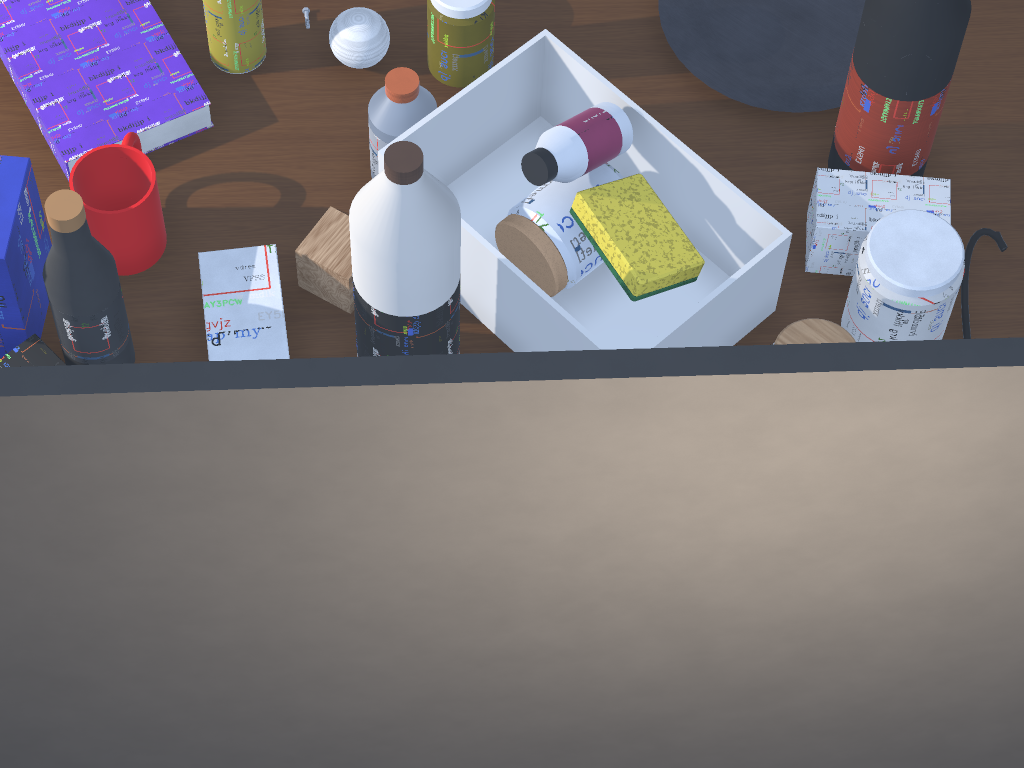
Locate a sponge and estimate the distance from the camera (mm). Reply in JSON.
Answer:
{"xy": [636, 237], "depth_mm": 1987}

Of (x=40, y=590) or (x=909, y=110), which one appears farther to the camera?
(x=909, y=110)

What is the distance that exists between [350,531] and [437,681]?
25.3 centimetres

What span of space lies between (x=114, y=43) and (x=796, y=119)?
0.638m

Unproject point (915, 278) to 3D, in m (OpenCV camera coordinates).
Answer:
(0.334, -0.087, 1.952)

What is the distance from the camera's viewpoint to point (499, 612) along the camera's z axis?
165.8 cm

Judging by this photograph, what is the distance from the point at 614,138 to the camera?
2028 millimetres

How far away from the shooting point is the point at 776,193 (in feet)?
7.075

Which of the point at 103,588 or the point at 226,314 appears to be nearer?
the point at 103,588

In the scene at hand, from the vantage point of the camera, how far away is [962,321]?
208.5cm

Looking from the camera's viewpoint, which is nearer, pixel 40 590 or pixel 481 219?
pixel 40 590

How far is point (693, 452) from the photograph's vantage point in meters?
1.473

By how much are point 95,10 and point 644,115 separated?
1.773 feet

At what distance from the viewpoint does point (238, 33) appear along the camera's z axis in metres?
2.157

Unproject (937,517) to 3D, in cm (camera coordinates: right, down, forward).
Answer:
(28.3, 8.9, 156.6)

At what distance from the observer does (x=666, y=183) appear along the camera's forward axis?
2.088 meters

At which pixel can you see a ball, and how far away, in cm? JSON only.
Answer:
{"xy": [359, 37], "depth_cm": 217.3}

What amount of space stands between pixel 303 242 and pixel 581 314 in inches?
9.93

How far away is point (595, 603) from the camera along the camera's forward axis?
65.10 inches
